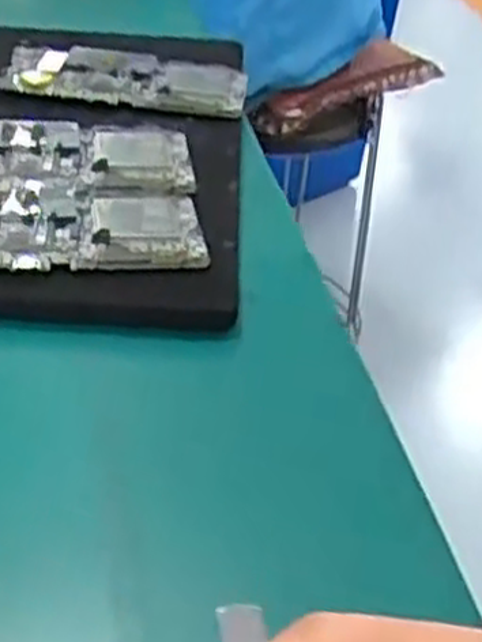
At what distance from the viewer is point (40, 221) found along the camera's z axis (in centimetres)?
46.8

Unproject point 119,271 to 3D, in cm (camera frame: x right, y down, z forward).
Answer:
(-5.6, -2.3, 44.9)

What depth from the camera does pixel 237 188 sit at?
21.29 inches

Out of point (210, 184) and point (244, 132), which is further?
point (244, 132)

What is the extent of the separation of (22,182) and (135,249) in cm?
8.0

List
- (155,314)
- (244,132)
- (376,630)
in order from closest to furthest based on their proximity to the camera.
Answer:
(376,630)
(155,314)
(244,132)

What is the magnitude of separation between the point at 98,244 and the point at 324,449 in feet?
0.501

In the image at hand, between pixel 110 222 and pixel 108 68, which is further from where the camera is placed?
pixel 108 68

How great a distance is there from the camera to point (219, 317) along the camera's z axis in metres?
0.434

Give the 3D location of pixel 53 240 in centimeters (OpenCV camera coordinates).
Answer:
(-8.9, -3.8, 46.2)

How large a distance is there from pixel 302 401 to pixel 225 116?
207 mm

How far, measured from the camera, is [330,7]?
3.725 ft

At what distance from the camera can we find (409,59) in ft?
4.177

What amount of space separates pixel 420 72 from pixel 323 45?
0.190 meters

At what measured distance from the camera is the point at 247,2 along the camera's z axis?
1.049 metres

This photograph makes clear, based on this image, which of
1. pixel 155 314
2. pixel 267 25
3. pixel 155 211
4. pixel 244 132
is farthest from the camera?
pixel 267 25

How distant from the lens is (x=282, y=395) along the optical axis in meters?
0.477

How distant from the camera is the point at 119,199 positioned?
496 mm

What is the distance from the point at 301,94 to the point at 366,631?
1.022 meters

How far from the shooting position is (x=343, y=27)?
45.61 inches

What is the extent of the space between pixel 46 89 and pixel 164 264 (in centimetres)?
18.9

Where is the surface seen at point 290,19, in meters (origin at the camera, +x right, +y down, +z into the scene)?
(0.052, -0.326, 1.096)

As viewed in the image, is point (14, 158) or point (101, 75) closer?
point (14, 158)
